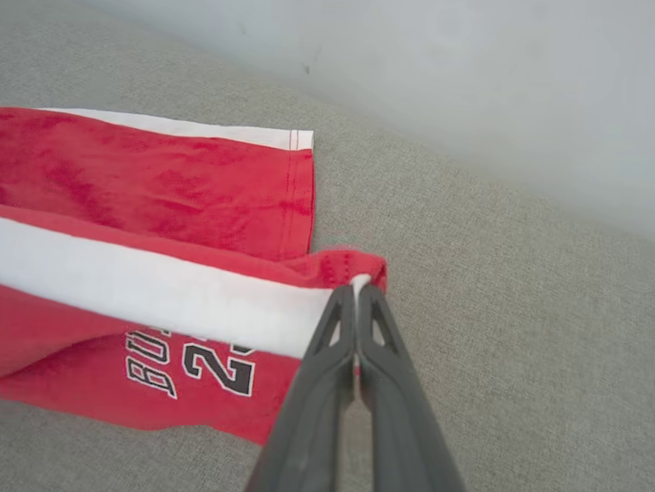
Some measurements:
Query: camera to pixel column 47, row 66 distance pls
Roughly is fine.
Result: 0.33 meters
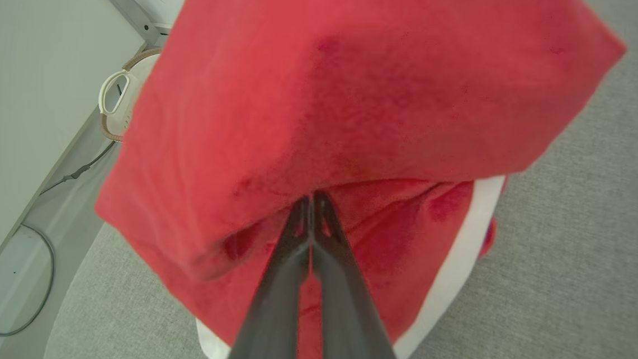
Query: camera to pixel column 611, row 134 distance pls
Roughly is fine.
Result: 0.13 meters
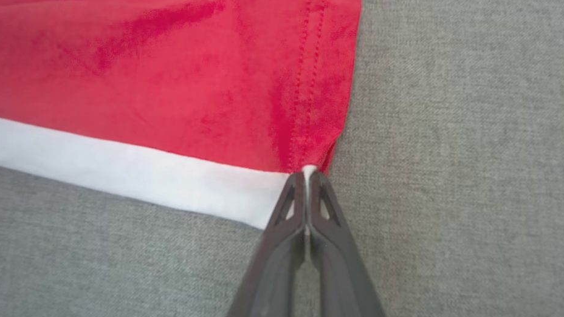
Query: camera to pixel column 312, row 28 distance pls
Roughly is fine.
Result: 0.11 meters
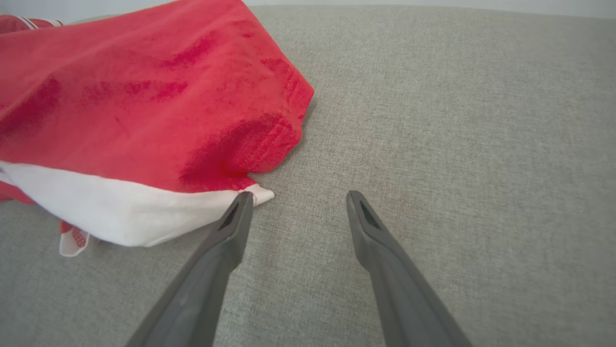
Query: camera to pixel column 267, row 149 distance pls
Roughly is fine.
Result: 0.13 meters
